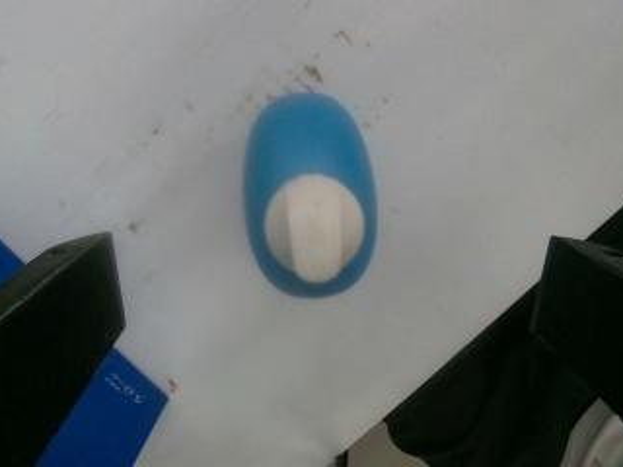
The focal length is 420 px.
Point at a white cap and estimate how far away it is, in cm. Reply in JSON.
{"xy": [314, 218], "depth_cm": 13.1}
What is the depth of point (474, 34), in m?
0.304
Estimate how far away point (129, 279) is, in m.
0.338
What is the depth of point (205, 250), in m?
0.333
